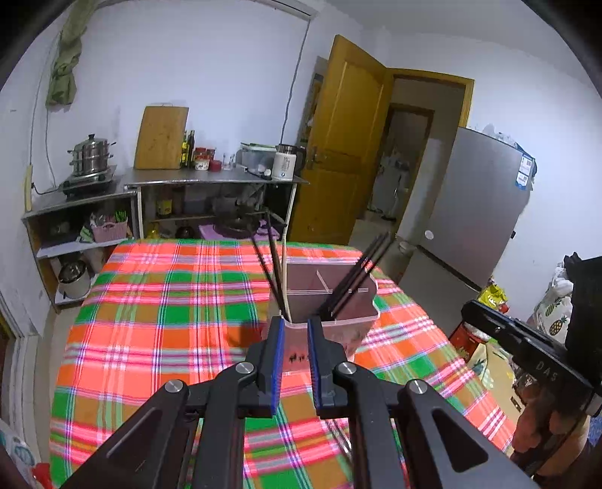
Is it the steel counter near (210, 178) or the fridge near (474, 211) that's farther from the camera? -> steel counter
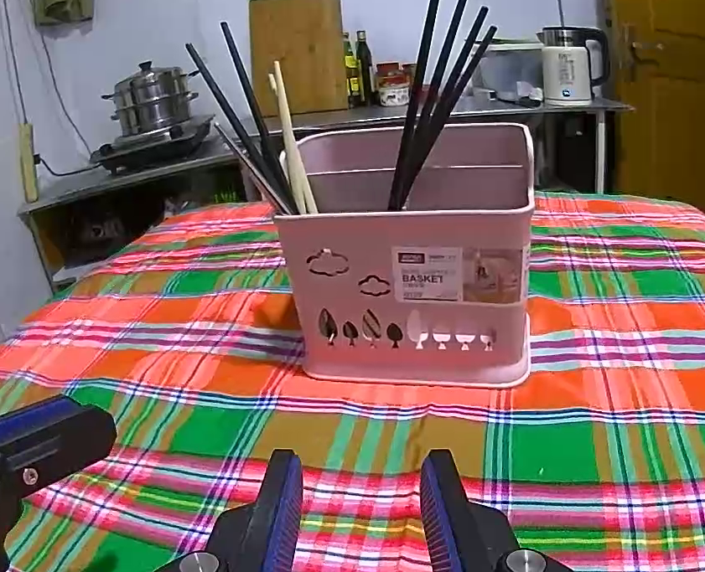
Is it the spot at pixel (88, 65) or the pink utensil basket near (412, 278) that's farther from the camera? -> spot at pixel (88, 65)
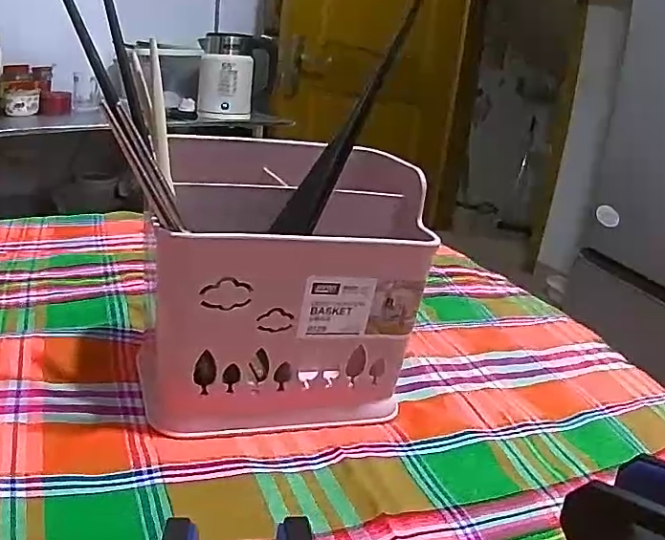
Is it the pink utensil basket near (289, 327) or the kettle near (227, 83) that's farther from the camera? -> kettle
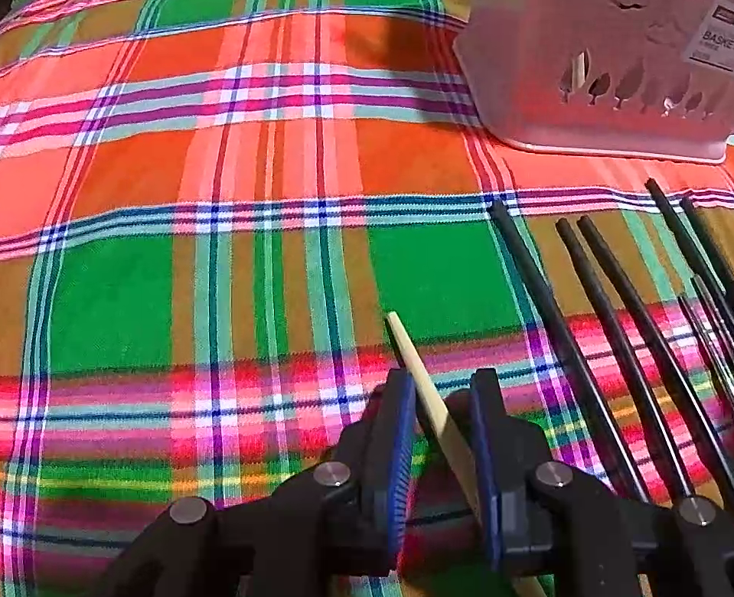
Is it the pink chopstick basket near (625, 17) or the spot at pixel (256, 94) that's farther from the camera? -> spot at pixel (256, 94)
